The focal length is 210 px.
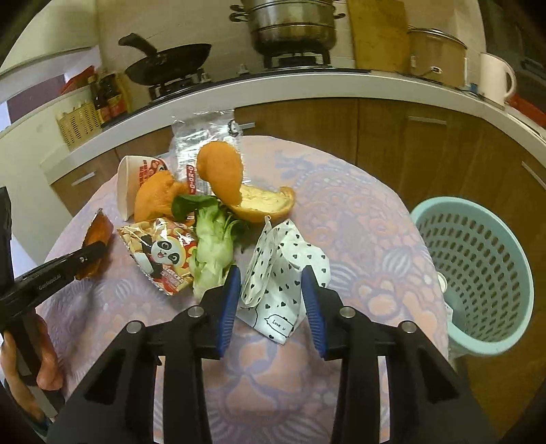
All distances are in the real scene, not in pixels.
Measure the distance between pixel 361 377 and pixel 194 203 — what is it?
0.556ft

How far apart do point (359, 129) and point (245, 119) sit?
10.03 inches

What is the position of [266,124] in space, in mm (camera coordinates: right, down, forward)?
(-11, -205, 407)

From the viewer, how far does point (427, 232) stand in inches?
11.66

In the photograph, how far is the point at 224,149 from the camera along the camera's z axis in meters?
0.156

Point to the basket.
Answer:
(478,273)

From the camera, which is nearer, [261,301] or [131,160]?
[261,301]

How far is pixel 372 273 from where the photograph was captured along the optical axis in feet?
0.489

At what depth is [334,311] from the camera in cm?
7.8

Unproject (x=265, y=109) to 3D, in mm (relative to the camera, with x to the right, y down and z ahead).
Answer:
(-13, -229, 383)

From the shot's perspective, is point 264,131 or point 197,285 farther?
point 264,131

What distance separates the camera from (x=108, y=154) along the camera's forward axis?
40.8 cm

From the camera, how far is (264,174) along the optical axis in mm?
263

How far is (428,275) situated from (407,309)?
0.040m

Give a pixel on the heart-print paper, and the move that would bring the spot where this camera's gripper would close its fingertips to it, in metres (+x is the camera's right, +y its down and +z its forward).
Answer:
[280, 273], offset (0.004, -0.003, 0.004)

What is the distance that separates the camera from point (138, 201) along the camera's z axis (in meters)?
0.194

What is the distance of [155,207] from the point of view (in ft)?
0.612

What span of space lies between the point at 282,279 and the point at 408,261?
0.361 ft

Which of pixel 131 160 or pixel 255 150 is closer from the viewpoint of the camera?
pixel 131 160
